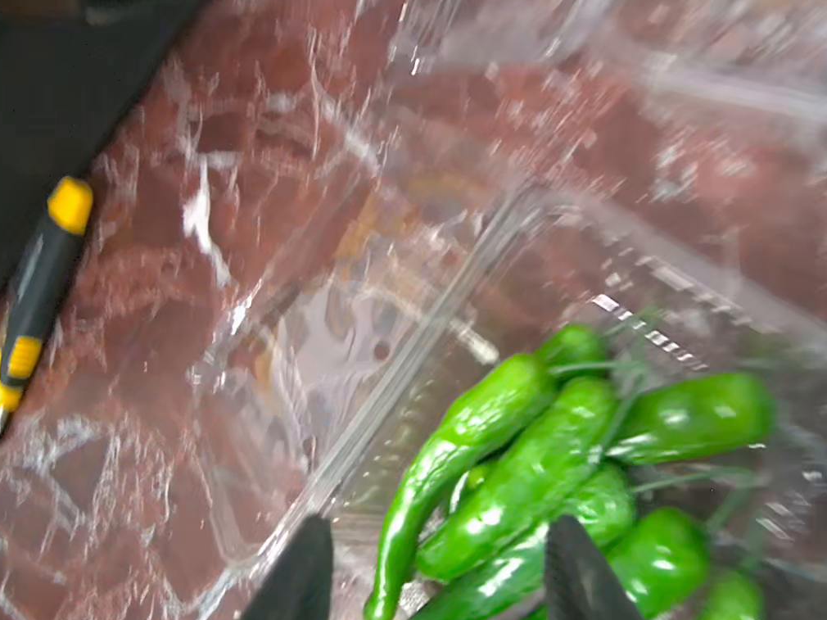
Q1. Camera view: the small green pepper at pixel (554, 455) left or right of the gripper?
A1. Right.

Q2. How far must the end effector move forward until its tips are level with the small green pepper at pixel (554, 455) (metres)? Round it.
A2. 0.07 metres.

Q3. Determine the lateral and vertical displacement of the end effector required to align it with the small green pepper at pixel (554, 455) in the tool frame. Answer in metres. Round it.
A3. Right: 0.04 metres and down: 0.05 metres.

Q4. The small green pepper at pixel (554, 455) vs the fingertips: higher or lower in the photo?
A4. Higher.

